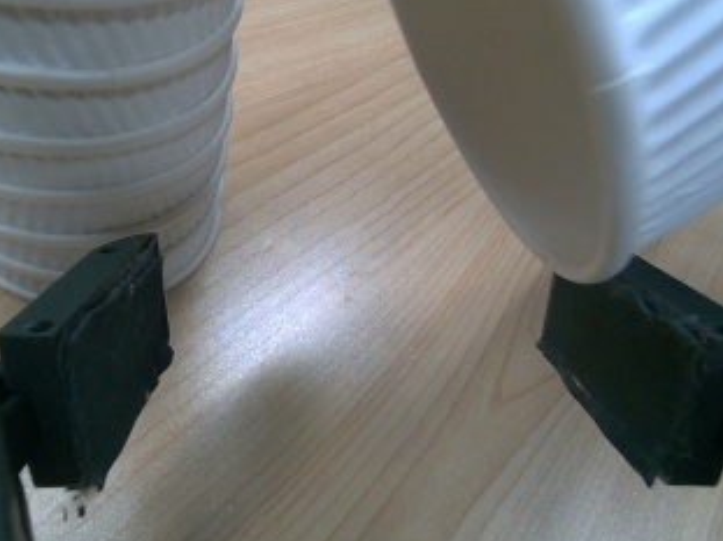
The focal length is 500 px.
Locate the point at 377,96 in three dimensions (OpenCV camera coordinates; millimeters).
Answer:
(7, -81, 236)

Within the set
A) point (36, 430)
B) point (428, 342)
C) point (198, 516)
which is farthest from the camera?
point (428, 342)

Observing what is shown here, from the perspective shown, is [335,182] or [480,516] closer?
[480,516]

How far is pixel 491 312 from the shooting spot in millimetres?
178

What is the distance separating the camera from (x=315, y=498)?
12.5 cm

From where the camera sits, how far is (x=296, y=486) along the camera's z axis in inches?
4.94

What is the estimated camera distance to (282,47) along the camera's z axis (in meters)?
0.238

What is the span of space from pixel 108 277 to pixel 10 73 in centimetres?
3.6

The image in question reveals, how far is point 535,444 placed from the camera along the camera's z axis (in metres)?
0.153

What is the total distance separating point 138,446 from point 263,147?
11.9cm

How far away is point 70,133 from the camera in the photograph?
89 mm

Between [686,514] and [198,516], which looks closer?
[198,516]

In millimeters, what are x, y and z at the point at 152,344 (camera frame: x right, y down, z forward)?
(-39, 14, 90)

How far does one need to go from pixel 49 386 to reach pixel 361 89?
0.663ft

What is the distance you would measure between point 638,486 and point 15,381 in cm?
16.4

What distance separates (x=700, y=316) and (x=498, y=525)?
8.6 centimetres

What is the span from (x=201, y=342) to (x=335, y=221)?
67 millimetres

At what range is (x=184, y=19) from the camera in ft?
0.282

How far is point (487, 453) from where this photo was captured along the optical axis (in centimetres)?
14.6

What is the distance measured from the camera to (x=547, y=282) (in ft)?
0.639

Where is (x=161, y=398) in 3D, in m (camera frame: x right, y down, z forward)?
(-0.053, 0.034, 0.128)

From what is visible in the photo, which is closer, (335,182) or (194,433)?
(194,433)

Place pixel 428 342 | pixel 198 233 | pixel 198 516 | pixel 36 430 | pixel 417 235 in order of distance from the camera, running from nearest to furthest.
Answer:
pixel 36 430, pixel 198 516, pixel 198 233, pixel 428 342, pixel 417 235
